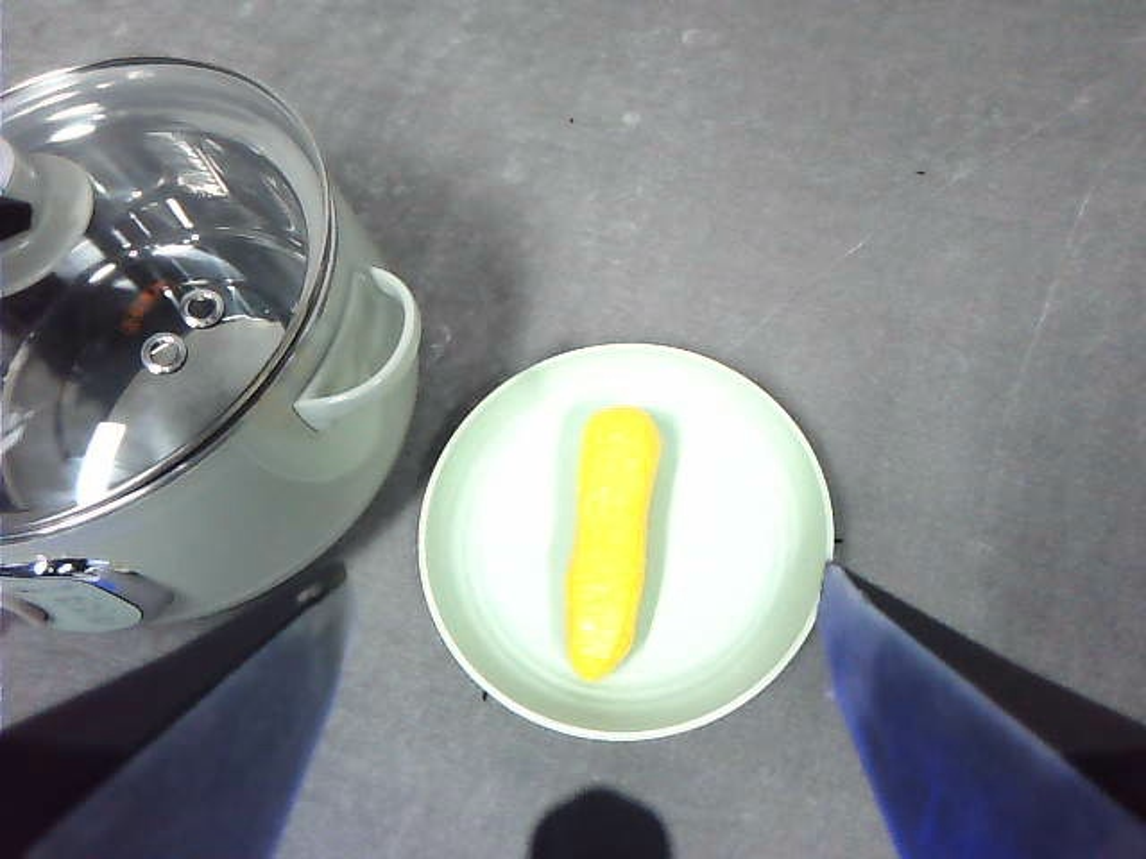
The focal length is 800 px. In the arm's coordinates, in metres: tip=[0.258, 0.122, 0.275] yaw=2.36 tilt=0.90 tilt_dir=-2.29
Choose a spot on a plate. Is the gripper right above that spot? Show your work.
Plate: pixel (742, 505)
Spot straight below the gripper: (624, 783)
Offset right in the picture ≈ 0.063 m
Offset up in the picture ≈ 0.127 m
Picture right, in the arm's axes = (cos(yaw), sin(yaw)) = (cos(2.36), sin(2.36)) = (-0.710, 0.704)
Picture up, in the arm's axes = (-sin(yaw), cos(yaw)) = (-0.704, -0.710)
Move = offset right × picture right + offset up × picture up = 0.063 × (-0.710, 0.704) + 0.127 × (-0.704, -0.710) = (-0.134, -0.046) m
Goal = tip + move = (0.258, 0.122) + (-0.134, -0.046) = (0.124, 0.076) m
Length of the move = √((-0.134)² + (-0.046)²) = 0.142 m
Lined up (within 0.02 m)? 0.142 ≥ 0.02, so no
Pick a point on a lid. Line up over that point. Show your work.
Lid: pixel (165, 267)
Spot straight below the gripper: (624, 783)
Offset right in the picture ≈ -0.249 m
Offset up in the picture ≈ 0.257 m
Picture right, in the arm's axes = (cos(yaw), sin(yaw)) = (cos(2.36), sin(2.36)) = (-0.710, 0.704)
Picture up, in the arm's axes = (-sin(yaw), cos(yaw)) = (-0.704, -0.710)
Move = offset right × picture right + offset up × picture up = -0.249 × (-0.710, 0.704) + 0.257 × (-0.704, -0.710) = (-0.004, -0.358) m
Goal = tip + move = (0.258, 0.122) + (-0.004, -0.358) = (0.254, -0.236) m
Length of the move = √((-0.004)² + (-0.358)²) = 0.358 m
Lined up before the move (within 0.02 m)? 0.358 ≥ 0.02, so no
